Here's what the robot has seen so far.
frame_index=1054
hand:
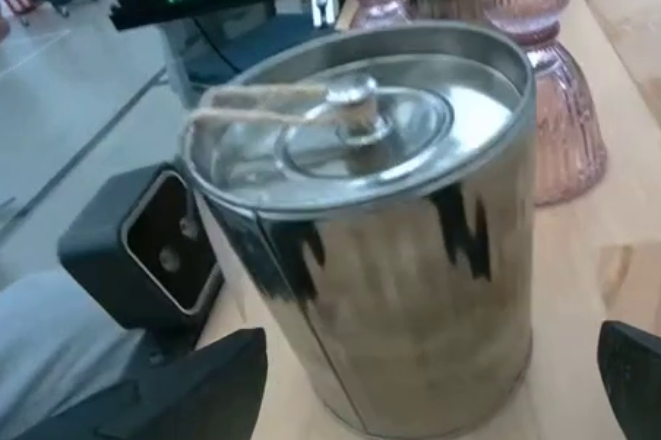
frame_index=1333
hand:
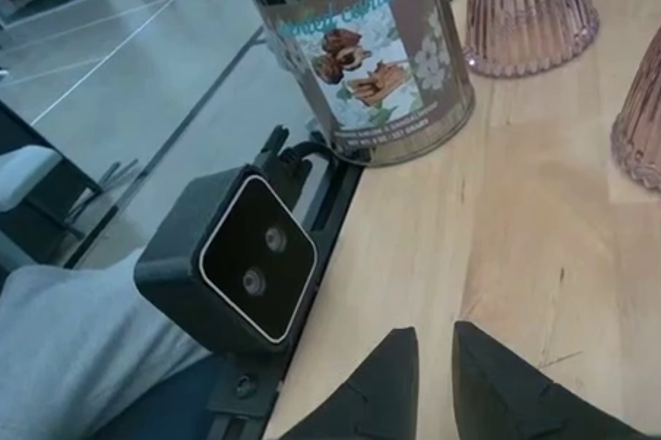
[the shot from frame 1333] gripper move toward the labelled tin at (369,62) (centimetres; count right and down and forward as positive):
[-1.9, -6.3, +10.6]
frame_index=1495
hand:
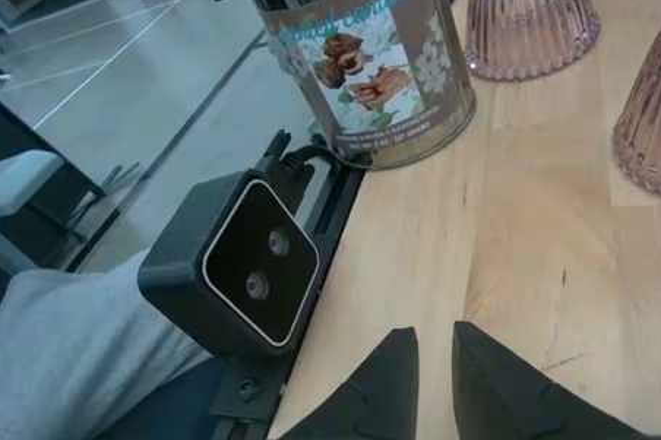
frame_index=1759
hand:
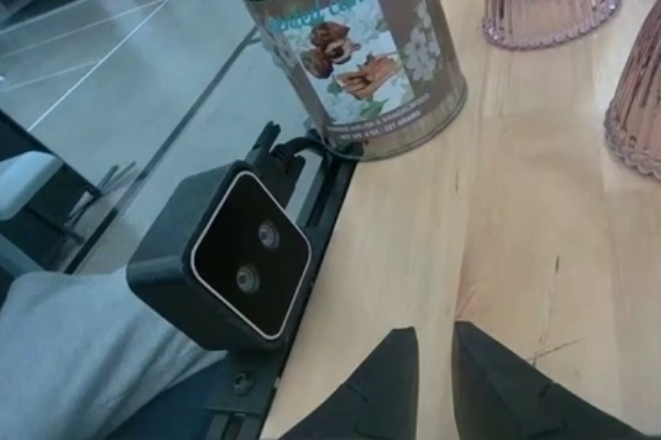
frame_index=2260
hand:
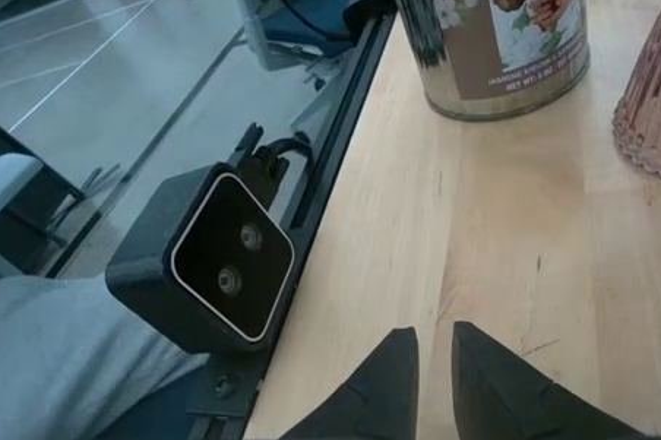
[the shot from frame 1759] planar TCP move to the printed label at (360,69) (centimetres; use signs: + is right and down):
[-2.3, -6.0]
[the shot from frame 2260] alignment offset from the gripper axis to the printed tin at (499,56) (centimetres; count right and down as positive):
[+3.2, -6.5]
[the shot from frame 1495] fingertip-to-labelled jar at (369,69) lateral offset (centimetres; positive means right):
-1.9
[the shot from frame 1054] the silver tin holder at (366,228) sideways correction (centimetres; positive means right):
-1.5
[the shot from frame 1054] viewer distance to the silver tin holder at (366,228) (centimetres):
8.1
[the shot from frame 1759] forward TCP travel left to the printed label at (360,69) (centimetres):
10.7
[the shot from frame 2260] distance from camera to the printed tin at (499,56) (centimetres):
18.7
